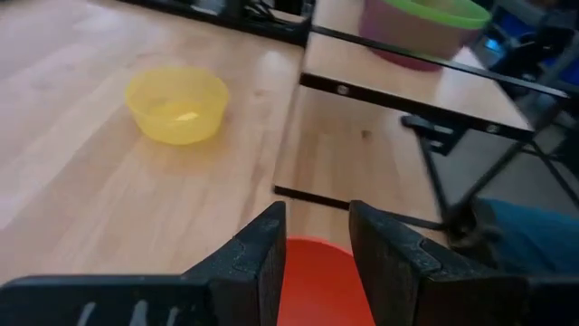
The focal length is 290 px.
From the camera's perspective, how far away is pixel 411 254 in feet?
0.21

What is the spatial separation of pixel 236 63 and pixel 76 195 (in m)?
0.33

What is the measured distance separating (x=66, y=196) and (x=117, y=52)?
0.28 meters

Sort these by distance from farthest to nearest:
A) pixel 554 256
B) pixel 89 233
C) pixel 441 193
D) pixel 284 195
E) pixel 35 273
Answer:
pixel 554 256, pixel 441 193, pixel 284 195, pixel 89 233, pixel 35 273

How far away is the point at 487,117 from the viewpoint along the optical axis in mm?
239

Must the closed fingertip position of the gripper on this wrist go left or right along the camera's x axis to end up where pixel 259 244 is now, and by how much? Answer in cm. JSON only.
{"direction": "left", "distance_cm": 1.8}

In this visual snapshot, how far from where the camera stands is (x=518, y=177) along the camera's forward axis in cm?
175.9

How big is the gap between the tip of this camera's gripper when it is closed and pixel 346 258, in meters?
0.12

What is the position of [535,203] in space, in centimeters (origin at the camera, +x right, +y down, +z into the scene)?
(135.6, 20.5, 161.4)

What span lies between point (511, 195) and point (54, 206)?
1.99m

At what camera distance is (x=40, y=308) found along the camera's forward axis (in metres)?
0.04

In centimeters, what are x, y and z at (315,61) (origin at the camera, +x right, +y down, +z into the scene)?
(2.0, -8.8, 24.5)

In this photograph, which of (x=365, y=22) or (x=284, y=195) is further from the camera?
(x=284, y=195)

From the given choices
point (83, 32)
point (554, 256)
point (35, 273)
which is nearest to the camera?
point (35, 273)

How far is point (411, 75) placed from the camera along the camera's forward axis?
0.871 ft

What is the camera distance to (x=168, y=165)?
324 mm

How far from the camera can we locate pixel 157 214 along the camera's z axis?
28.0 cm

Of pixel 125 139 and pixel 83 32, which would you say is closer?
pixel 125 139

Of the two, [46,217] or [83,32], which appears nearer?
[46,217]

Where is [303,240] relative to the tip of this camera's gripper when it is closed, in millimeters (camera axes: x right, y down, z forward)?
(-1, 34, 103)

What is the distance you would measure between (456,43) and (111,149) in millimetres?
357

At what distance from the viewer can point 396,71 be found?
10.43 inches

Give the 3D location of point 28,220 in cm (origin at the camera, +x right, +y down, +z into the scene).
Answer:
(-22.6, 4.6, 24.9)

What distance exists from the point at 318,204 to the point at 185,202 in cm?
14.3

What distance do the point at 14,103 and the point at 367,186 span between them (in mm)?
431

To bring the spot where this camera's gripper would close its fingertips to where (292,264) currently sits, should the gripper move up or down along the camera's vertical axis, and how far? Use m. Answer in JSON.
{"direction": "down", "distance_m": 0.054}

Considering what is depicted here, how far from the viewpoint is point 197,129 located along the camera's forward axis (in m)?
0.34
